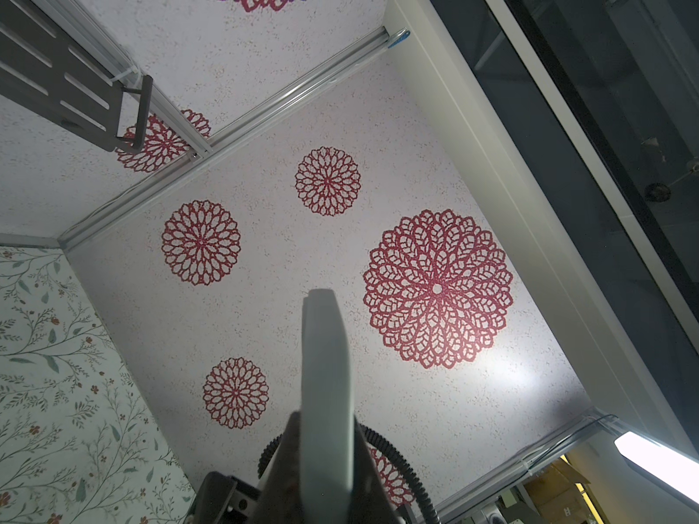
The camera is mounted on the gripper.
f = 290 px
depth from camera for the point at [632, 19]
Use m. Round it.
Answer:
1.67 metres
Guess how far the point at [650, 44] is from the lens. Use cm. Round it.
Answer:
167 centimetres
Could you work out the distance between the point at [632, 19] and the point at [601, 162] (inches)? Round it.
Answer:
28 inches
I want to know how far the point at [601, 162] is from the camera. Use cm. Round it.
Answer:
164 centimetres
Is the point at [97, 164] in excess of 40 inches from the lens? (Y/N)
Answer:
N
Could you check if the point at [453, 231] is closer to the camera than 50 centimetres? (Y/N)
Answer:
N
